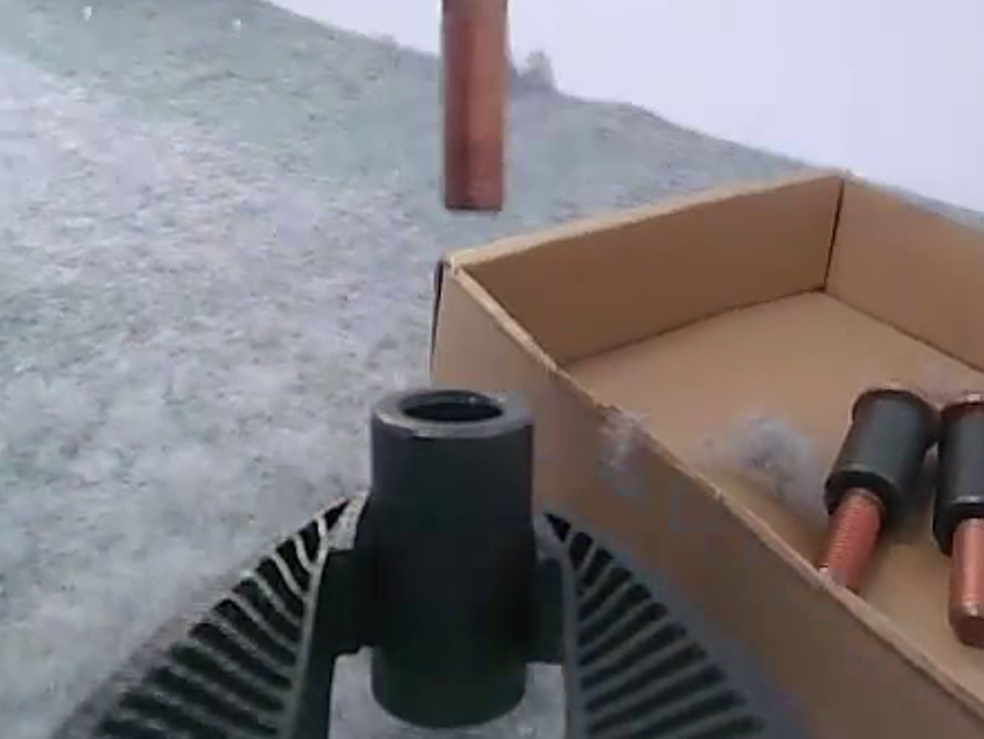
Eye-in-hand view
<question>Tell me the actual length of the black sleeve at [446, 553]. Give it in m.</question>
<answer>0.038 metres</answer>
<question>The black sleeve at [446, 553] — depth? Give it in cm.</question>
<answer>10.9 centimetres</answer>
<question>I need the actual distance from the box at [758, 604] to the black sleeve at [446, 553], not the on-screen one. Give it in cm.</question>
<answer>7.4 centimetres</answer>
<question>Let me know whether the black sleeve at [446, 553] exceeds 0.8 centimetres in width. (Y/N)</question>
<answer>Y</answer>
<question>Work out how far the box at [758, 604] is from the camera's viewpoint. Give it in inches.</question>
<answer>6.4 inches</answer>
